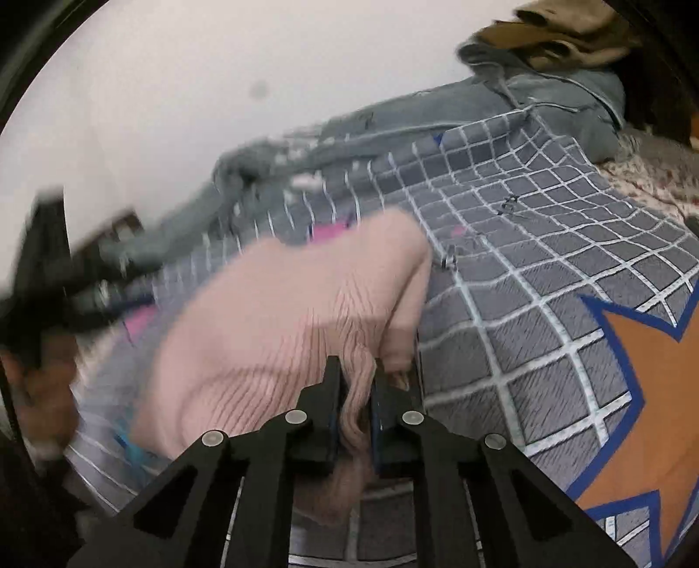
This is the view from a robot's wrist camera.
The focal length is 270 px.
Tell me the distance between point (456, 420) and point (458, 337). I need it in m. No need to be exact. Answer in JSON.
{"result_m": 0.05}
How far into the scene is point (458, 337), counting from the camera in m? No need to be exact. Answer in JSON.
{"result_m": 0.14}
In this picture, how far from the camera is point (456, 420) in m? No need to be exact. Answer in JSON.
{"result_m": 0.11}
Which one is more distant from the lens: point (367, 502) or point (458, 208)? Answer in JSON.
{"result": "point (458, 208)"}
